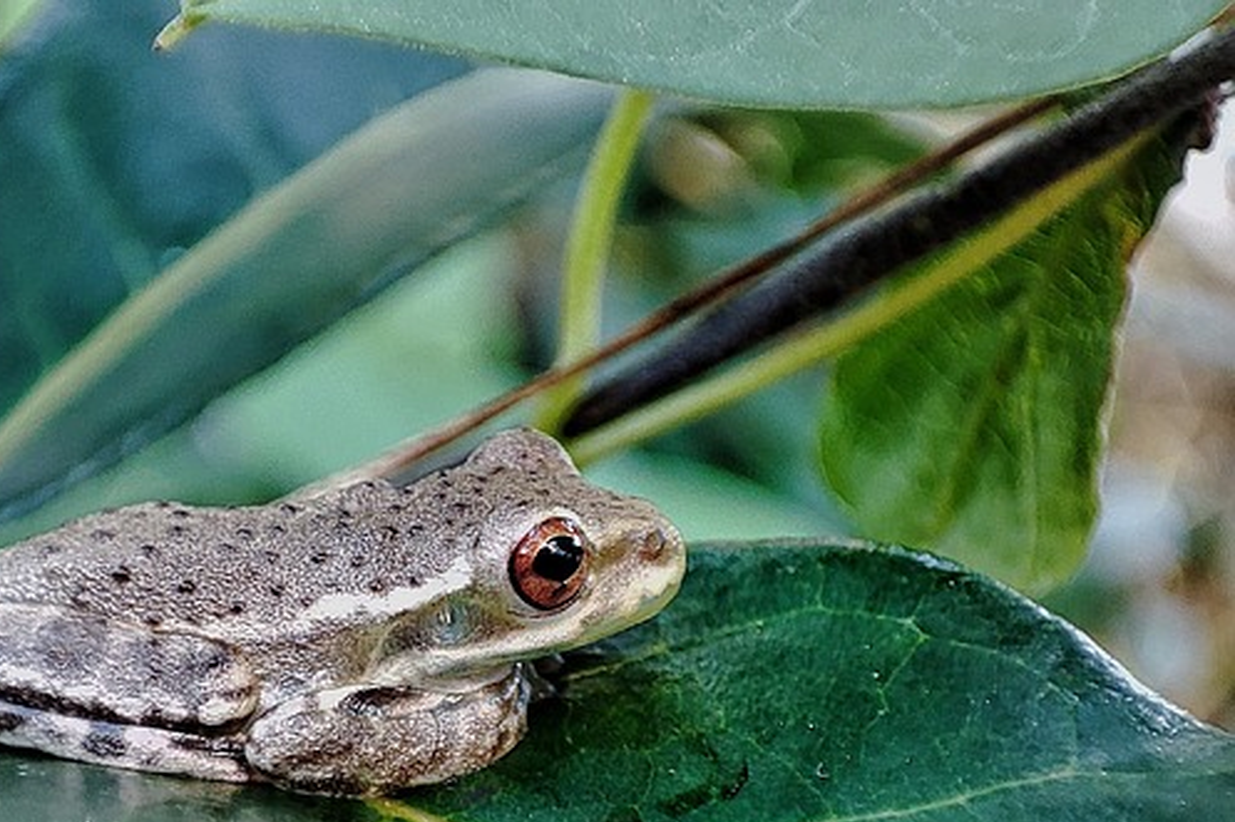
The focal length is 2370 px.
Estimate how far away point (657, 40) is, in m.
0.072
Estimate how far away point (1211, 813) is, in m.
0.077
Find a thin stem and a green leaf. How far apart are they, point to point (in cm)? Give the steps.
Thin stem: pixel (706, 291), depth ~ 9.8 cm
Green leaf: pixel (1000, 393), depth ~ 10.2 cm
Gap in the image plane ~ 1.4 cm
Depth gap = 10.2 - 9.8 = 0.4 cm
Straight-line distance = sqrt(gap in the image plane**2 + depth gap**2) = sqrt(1.4**2 + 0.4**2) = 1.5 cm
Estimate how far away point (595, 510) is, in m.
0.100
